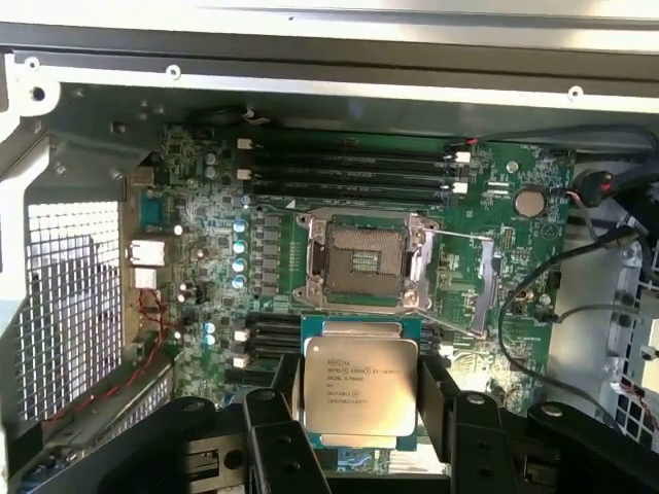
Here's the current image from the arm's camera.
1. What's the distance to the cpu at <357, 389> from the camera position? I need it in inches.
Approximately 5.5 inches
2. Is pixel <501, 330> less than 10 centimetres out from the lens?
No
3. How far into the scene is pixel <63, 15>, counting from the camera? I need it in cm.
Approximately 13.7 centimetres
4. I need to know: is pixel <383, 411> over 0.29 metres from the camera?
No
